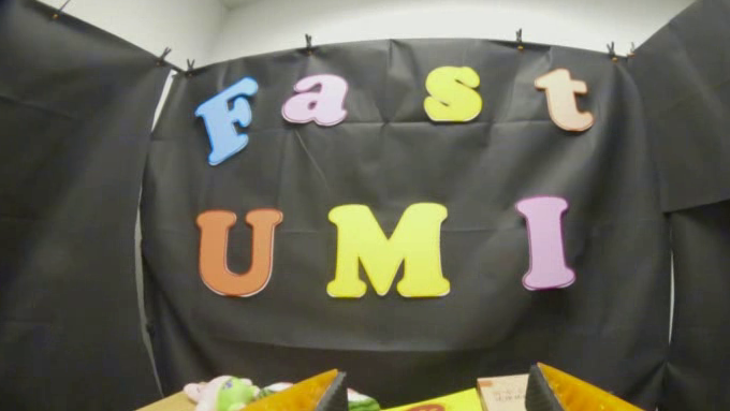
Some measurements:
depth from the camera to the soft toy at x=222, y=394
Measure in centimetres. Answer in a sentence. Along the camera's viewing axis, the soft toy at x=222, y=394 is 66.7 cm out.
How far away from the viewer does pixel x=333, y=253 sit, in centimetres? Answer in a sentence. Measured from the camera, pixel x=333, y=253 is 96.7 cm away.
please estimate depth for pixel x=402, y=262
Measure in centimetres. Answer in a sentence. Relative to the camera, pixel x=402, y=262 sits at a depth of 92.6 cm.
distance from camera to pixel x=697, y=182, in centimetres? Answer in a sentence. Looking through the camera, pixel x=697, y=182 is about 58.8 cm away.
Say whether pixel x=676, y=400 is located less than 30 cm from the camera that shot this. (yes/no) No
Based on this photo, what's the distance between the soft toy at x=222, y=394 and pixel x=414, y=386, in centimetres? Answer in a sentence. The distance from the soft toy at x=222, y=394 to pixel x=414, y=386 is 52.5 cm.
